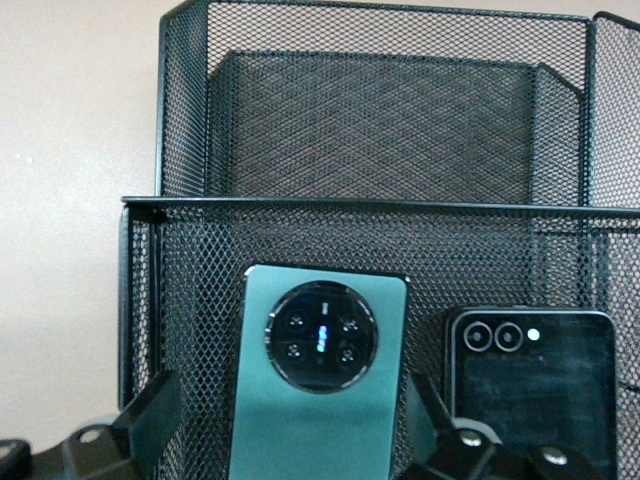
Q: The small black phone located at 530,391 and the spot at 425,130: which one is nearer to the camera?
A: small black phone located at 530,391
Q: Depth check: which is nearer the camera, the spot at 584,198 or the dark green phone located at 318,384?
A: dark green phone located at 318,384
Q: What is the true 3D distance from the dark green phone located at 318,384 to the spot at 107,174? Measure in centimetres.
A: 24.0
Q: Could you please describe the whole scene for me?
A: Two phones, one teal and one black, stand with their camera sides showing in front of a dark wire-mesh organizer. A plain, pale wall is visible behind it, and dark gripper parts show along the bottom edge.
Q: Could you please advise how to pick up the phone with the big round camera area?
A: Gently by its side edges, avoiding the lenses.
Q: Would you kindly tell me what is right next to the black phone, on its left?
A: The teal phone.
